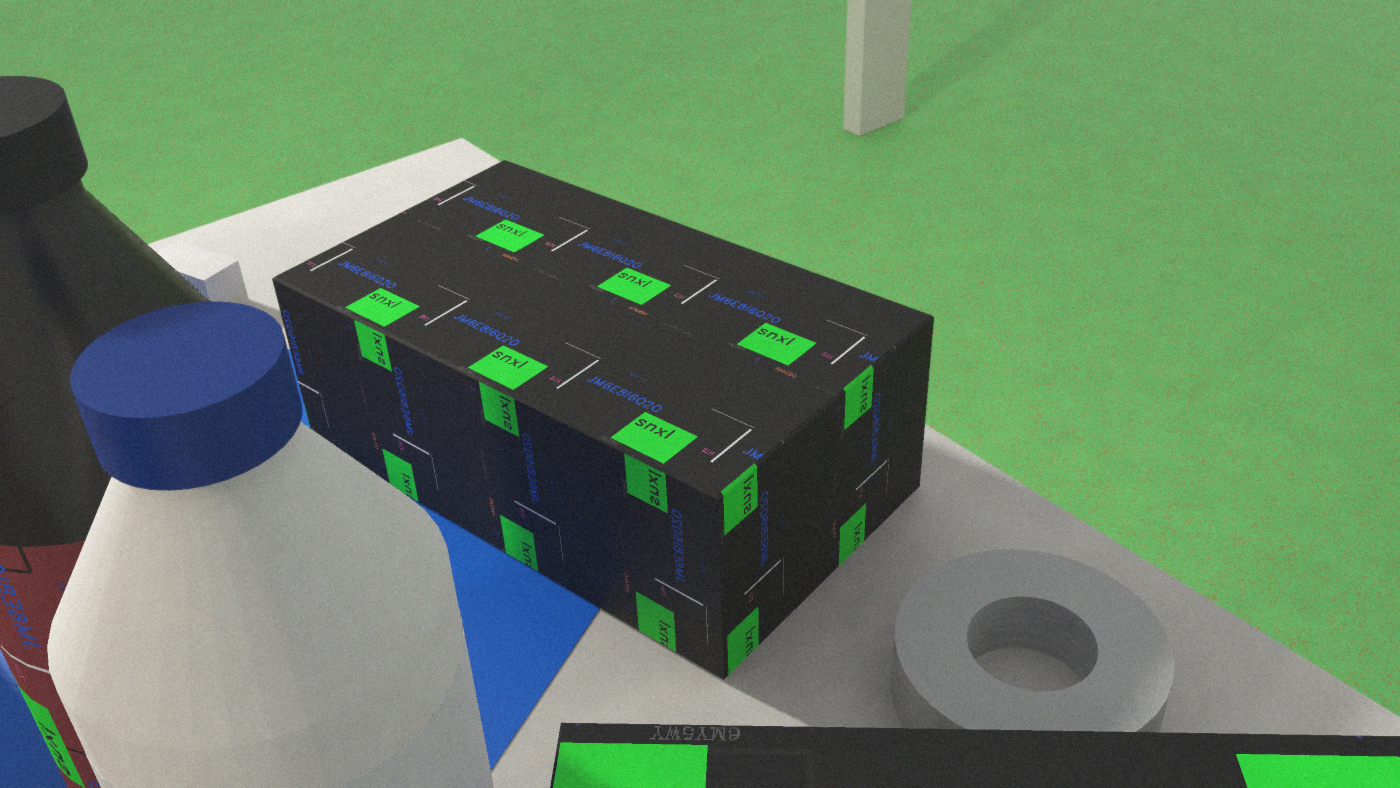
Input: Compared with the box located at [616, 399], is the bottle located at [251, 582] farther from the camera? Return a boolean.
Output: False
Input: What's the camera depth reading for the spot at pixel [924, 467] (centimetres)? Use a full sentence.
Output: From the lens, the spot at pixel [924, 467] is about 41.7 centimetres away.
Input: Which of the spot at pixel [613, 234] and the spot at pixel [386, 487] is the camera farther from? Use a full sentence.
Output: As for the spot at pixel [613, 234] and the spot at pixel [386, 487], the farther away is the spot at pixel [613, 234].
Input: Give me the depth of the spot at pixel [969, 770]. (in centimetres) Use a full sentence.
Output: The estimated depth of the spot at pixel [969, 770] from the camera is 26.8 centimetres.
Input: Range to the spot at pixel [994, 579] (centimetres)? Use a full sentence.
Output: In this image, the depth of the spot at pixel [994, 579] is roughly 34.9 centimetres.
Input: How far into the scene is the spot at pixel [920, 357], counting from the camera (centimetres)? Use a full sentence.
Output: From where the picture was taken, the spot at pixel [920, 357] is about 37.4 centimetres away.
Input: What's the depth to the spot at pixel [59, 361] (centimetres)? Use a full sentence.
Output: The z-distance from the camera to the spot at pixel [59, 361] is 23.1 centimetres.
